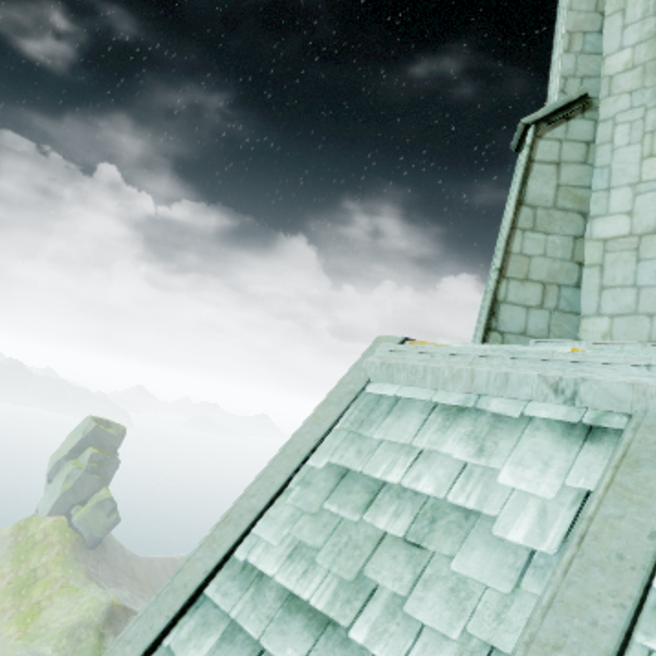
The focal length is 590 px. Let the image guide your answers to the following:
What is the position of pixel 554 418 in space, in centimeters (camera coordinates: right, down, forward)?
(208, 80, 583)

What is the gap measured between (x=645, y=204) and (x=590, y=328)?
1.73 meters

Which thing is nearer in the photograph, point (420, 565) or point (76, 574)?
point (420, 565)

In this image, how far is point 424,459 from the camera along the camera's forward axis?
20.9ft

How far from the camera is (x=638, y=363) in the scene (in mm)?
5643

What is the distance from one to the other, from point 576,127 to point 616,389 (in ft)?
15.3

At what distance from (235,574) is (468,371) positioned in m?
3.38

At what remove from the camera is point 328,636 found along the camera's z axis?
17.4ft

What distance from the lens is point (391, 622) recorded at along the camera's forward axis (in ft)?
16.7

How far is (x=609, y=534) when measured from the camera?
15.3 feet

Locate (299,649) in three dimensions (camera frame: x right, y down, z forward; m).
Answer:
(-0.28, 2.73, 5.35)

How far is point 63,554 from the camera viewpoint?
77.1m

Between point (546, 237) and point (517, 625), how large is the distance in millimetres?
5401

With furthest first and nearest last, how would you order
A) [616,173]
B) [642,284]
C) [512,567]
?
[616,173], [642,284], [512,567]

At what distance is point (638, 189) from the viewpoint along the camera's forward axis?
791 centimetres

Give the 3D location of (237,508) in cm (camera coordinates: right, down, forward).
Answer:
(-114, 215, 732)

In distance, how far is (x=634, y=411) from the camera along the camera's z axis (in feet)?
17.7

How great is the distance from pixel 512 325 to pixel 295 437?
329 centimetres

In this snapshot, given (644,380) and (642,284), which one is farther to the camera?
(642,284)

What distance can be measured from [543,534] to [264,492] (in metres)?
3.39

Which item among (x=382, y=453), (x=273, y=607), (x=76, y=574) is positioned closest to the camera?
(x=273, y=607)

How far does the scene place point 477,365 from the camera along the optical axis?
271 inches

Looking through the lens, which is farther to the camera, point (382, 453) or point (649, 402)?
point (382, 453)
